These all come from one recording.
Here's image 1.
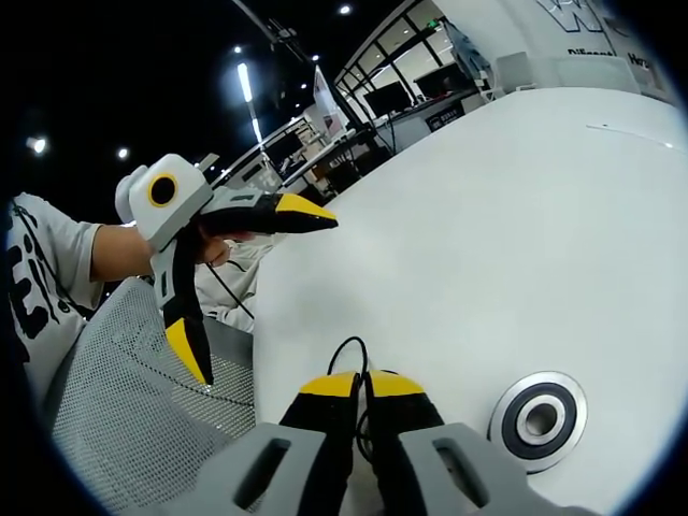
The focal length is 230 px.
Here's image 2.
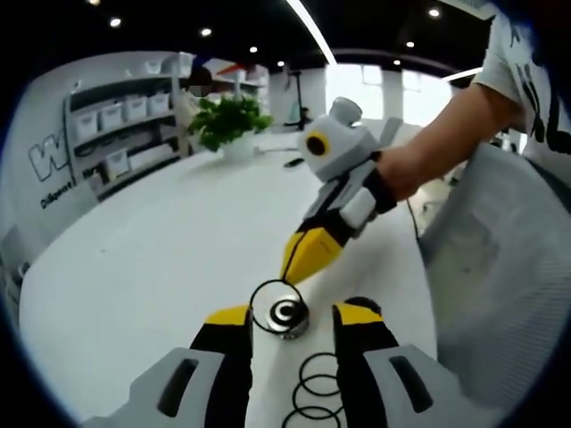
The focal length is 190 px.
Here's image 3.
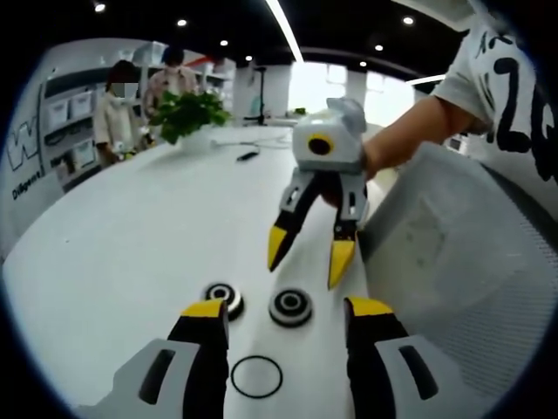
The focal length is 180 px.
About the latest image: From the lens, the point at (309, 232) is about 0.29 meters away.
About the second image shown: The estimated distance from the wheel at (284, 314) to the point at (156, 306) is 0.16 meters.
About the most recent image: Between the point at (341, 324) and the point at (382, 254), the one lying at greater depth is the point at (382, 254).
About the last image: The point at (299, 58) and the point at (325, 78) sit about 0.91 meters from each other.
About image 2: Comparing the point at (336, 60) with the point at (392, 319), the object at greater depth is the point at (336, 60).
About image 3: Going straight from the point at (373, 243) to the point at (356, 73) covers 5.18 meters.
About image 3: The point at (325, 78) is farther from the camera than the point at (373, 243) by 3.48 meters.
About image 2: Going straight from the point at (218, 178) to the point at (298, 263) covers 0.54 meters.
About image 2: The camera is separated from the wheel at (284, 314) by 0.16 meters.
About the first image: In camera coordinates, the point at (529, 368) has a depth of 0.08 meters.
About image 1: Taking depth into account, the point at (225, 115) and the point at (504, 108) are 4.01 meters apart.
